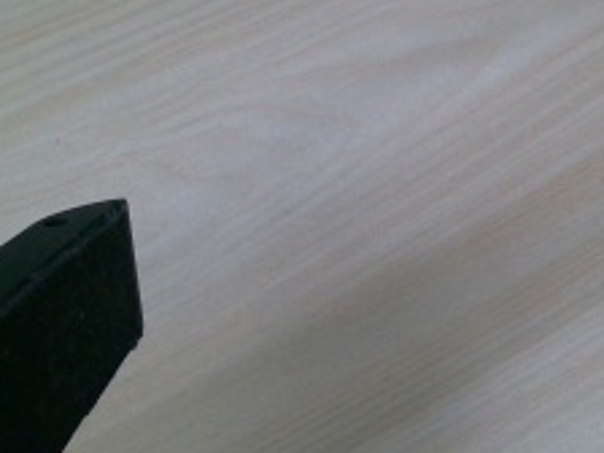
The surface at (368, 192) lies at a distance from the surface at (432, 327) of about 0.05m.
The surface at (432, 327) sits 0.17m from the camera.
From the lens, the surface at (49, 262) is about 0.08m away.
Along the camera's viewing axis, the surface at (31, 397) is 0.07m out.
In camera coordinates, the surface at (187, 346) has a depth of 0.18m.
